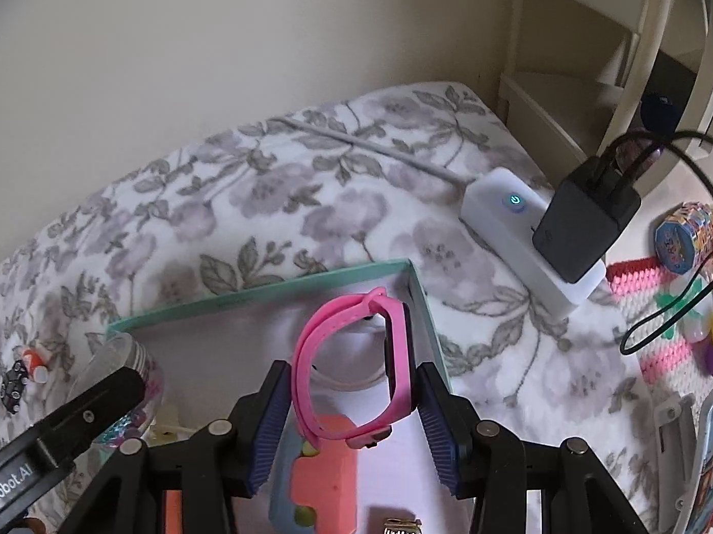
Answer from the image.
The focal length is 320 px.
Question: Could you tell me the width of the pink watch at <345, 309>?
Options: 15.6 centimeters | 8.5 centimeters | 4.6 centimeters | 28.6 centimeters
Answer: 4.6 centimeters

